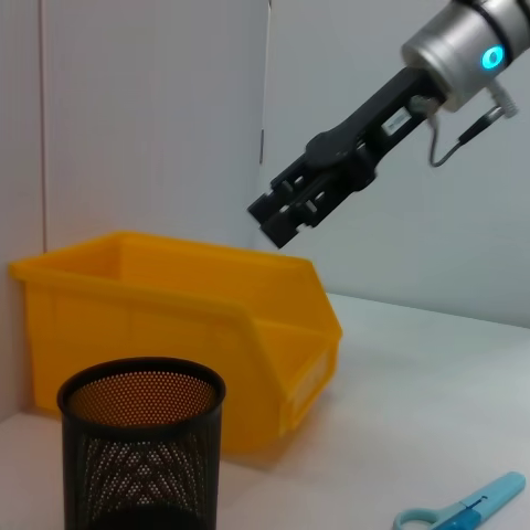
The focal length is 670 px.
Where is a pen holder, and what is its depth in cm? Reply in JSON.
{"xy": [140, 416], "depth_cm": 39.1}
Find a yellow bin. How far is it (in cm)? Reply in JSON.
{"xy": [245, 314], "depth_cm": 44.3}
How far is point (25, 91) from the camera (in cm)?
47.8
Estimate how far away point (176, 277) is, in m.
0.60
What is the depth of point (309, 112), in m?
0.85
